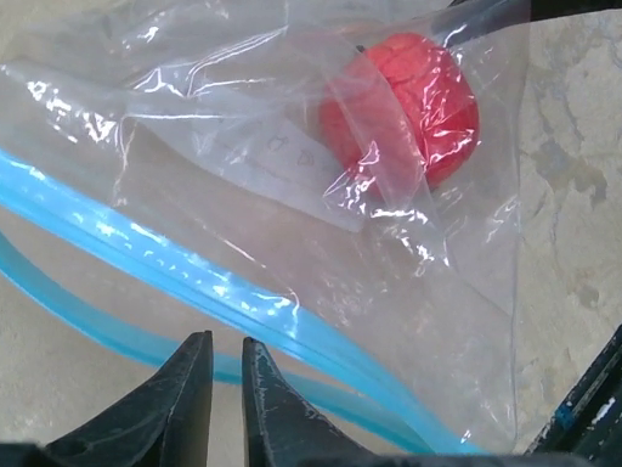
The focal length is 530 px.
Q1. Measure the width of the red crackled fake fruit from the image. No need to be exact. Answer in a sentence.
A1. The true width of the red crackled fake fruit is 6 cm.

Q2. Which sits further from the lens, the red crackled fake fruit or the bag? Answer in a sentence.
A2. Of the bag and the red crackled fake fruit, the more remote from the camera is the bag.

